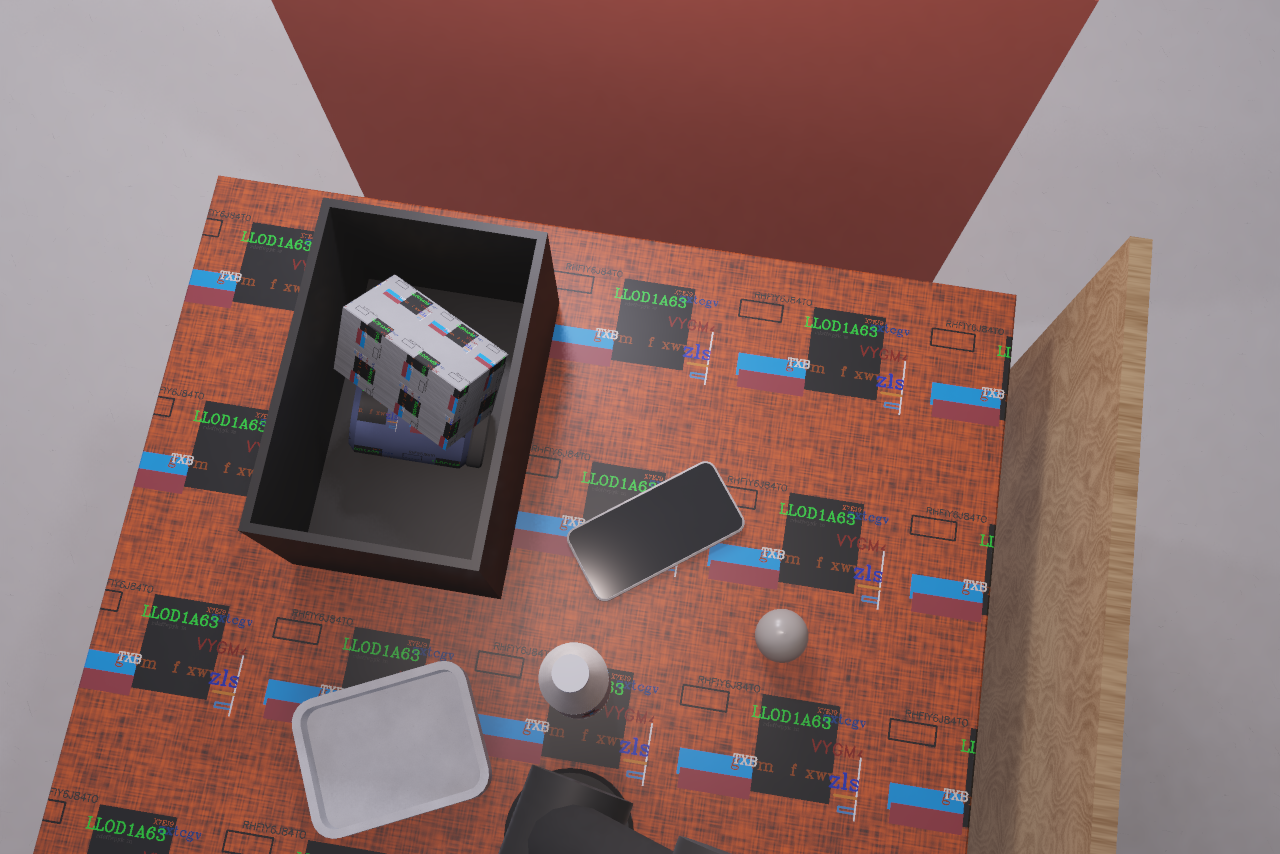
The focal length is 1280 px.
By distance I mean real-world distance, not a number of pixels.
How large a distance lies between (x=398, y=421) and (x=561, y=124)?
0.577 meters

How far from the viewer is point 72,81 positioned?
222.1 cm

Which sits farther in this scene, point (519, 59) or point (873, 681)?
point (519, 59)

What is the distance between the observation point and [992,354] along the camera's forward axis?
1.258 metres

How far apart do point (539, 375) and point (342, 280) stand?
203 millimetres

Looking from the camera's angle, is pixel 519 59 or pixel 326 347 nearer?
pixel 326 347

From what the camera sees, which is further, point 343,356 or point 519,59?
point 519,59

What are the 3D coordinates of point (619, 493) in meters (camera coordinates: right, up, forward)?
(-0.020, -0.064, 1.221)

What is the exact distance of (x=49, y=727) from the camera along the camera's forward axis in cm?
193.2

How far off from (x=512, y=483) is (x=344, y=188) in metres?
1.186

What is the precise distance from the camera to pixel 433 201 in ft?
6.096

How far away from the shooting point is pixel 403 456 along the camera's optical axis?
1.168 m

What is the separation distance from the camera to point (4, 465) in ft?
6.691

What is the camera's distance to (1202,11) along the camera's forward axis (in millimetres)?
2258

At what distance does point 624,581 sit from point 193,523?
16.29 inches

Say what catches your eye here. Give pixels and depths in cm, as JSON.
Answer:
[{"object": "bottle", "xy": [575, 680], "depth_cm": 101.7}, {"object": "ball", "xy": [781, 635], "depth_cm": 113.7}]

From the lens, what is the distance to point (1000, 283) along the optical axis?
212.2cm

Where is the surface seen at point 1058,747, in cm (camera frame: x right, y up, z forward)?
(36.6, -28.0, 111.7)
